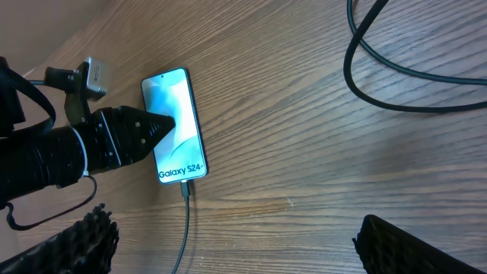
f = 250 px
Is the phone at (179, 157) to the gripper's left or to its right?
a) left
b) right
Answer: a
What's the remaining forward stroke to the phone?
a) 0.157 metres
b) 0.246 metres
Answer: b
